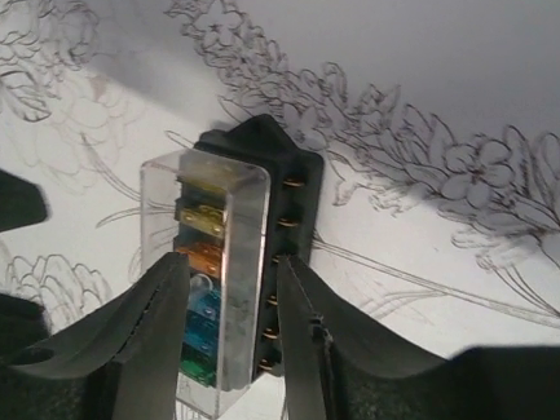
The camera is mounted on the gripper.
Operator: Quick one: the spot at (x=558, y=20) nearer the lens than the spot at (x=161, y=154)? (Y/N)
Robot: Y.
Operator: Between the spot at (x=326, y=277) and the spot at (x=83, y=262), which is nearer the lens? Tell me briefly.
Robot: The spot at (x=326, y=277) is nearer.
Operator: how far the spot at (x=558, y=20) from the spot at (x=256, y=181)
Answer in cm. No need to be exact. Tell me briefly.
Robot: Around 10 cm, point to point.
